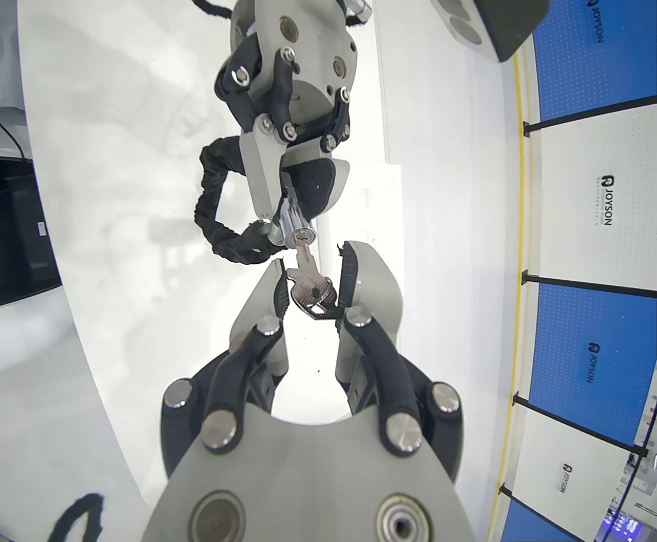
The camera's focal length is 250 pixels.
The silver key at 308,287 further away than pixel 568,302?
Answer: no
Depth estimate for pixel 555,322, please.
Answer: 227.9 centimetres
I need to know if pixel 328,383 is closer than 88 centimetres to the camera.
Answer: yes
